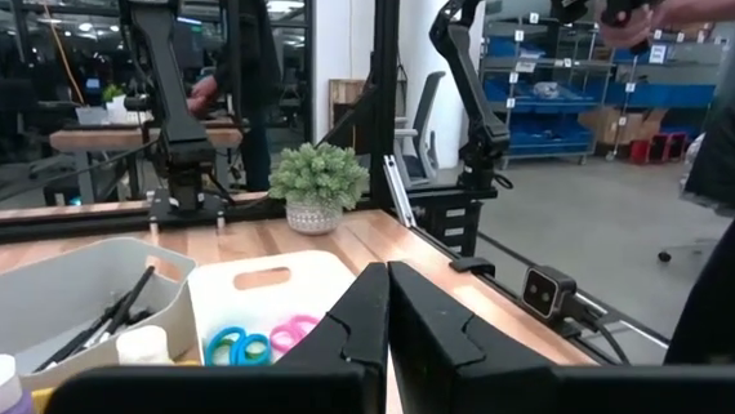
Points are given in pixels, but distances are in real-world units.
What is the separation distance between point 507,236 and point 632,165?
133.28 inches

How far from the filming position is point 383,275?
0.10m

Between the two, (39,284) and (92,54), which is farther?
(92,54)

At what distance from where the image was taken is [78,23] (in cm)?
387.9

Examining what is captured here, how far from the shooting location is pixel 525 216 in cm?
344.6

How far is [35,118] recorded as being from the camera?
3.92 meters

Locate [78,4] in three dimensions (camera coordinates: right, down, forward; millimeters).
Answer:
(-2746, -1921, 3840)

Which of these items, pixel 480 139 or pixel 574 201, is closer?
pixel 480 139

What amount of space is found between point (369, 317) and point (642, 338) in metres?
2.23

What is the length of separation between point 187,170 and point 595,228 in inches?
126.33

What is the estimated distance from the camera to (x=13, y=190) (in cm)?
354.6

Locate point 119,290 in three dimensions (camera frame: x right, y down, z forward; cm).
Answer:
(-27.2, 9.2, 44.5)

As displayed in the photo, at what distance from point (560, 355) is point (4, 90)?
5.07 meters

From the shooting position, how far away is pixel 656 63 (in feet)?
16.11

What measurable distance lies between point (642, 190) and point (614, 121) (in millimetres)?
1193

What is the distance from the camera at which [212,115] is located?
75.65 inches

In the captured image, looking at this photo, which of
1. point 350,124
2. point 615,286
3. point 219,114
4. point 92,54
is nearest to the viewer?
point 350,124

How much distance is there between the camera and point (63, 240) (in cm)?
63.1

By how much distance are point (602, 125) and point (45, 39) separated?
6.08 m

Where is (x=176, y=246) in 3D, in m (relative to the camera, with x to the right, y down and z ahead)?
(-0.292, 0.061, 0.625)

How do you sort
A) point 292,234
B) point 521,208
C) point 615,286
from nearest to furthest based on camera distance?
1. point 292,234
2. point 615,286
3. point 521,208

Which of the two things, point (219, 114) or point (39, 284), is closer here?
point (39, 284)

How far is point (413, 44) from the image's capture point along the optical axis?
421.2 centimetres
